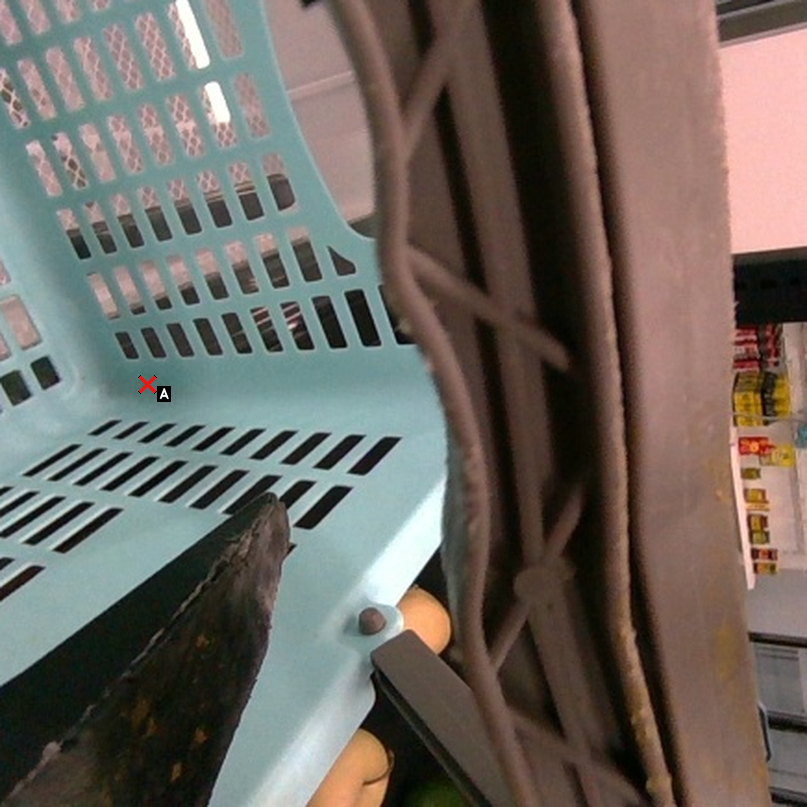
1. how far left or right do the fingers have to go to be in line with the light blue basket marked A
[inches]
left by 7
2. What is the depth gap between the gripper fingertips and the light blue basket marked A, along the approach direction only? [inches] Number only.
8
